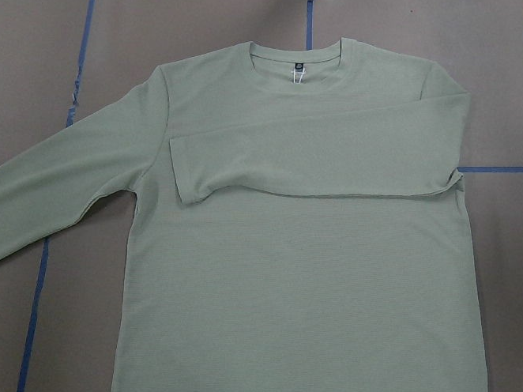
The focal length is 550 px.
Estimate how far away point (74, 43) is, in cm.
97.9
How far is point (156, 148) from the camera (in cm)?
89.9
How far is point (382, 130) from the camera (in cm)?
92.3
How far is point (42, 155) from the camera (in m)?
0.897
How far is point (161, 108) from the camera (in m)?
0.928
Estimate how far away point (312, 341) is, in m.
0.795
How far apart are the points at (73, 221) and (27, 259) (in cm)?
8.6
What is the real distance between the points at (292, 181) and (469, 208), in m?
0.283
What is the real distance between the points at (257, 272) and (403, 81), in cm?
42.2
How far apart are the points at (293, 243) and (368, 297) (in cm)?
14.2
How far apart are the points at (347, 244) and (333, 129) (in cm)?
20.3
